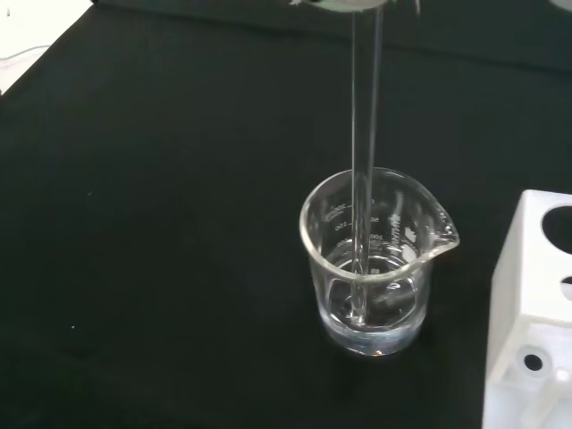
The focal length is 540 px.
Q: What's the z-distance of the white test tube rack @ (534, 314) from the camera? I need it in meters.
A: ~0.239 meters
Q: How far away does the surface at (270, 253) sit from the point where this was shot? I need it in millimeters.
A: ~371 millimeters
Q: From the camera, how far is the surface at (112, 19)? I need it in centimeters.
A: ~57.0 centimeters
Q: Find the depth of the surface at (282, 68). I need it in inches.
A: ~19.3 inches
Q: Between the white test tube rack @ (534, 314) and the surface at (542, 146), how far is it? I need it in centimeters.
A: ~20.5 centimeters
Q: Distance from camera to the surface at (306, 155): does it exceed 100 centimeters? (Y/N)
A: N
